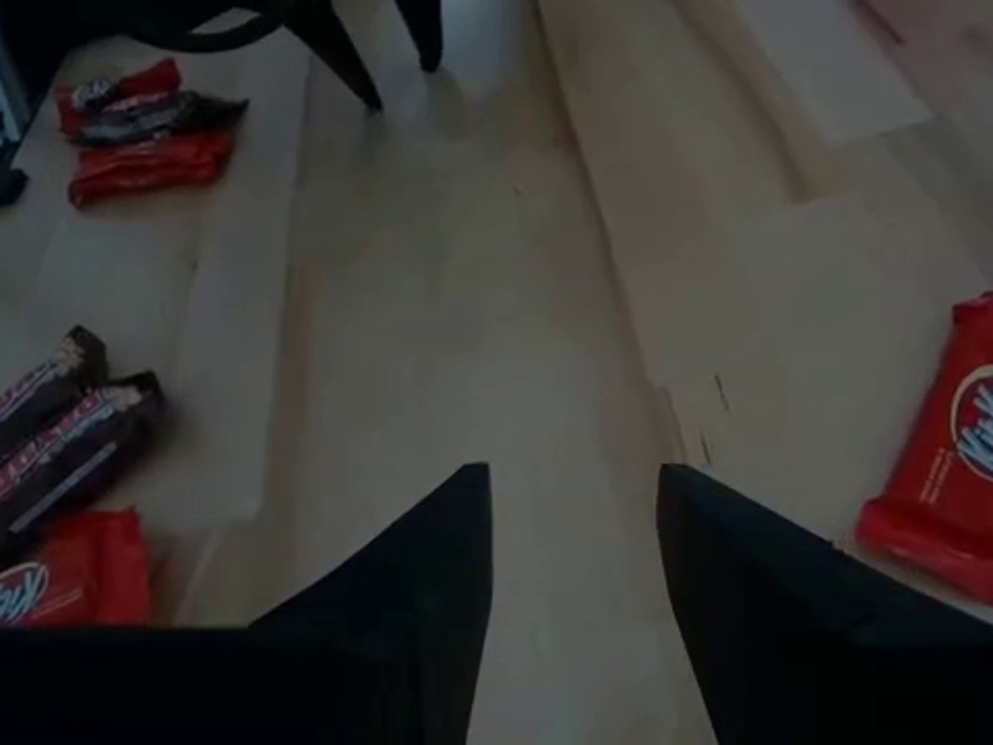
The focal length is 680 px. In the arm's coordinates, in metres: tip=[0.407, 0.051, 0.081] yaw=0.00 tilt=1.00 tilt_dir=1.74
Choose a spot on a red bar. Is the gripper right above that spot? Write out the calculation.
Red bar: at (979, 443)
Where the gripper would land: (643, 634)
Gap right in the image: about 0.094 m
Gap up in the image: about 0.041 m
Image right, in the arm's axes = (cos(yaw), sin(yaw)) = (cos(0.00), sin(0.00)) = (1.000, 0.000)
Image up, in the arm's axes = (-sin(yaw), cos(yaw)) = (0.000, 1.000)
Move = gap right * image right + gap up * image up = 0.094 * (1.000, 0.000) + 0.041 * (0.000, 1.000) = (0.094, 0.041) m
New position = tip + move = (0.407, 0.051) + (0.094, 0.041) = (0.501, 0.092) m
Distance to move = sqrt(0.094^2 + 0.041^2) = 0.103 m
Lined up (within 0.02 m)? 0.103 >= 0.02, so no
